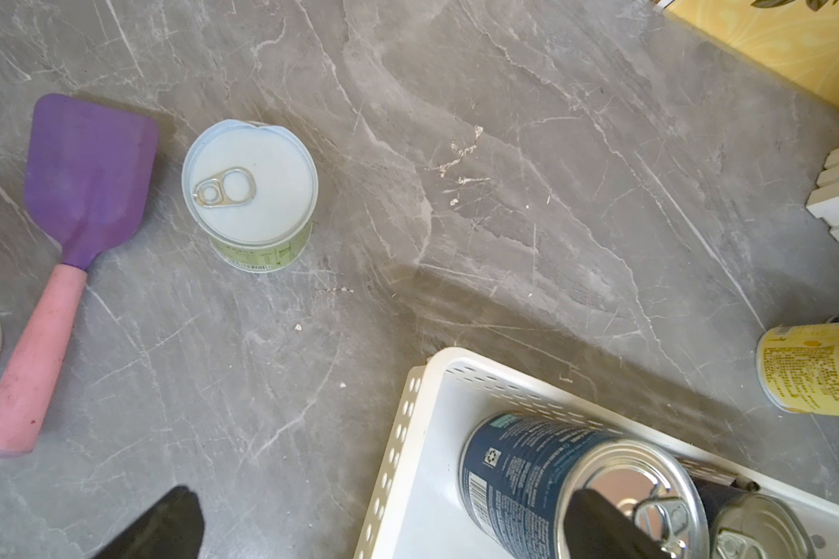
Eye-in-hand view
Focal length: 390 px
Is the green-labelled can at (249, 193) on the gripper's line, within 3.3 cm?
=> No
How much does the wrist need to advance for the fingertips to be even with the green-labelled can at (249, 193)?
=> 16.2 cm
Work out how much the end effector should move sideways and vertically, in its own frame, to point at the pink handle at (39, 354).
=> Left: 19.1 cm and down: 4.0 cm
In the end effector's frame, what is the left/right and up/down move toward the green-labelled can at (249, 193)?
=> Left: 7.4 cm and up: 3.4 cm
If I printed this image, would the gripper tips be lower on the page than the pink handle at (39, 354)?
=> Yes
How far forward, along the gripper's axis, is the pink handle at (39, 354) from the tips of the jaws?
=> 11.7 cm
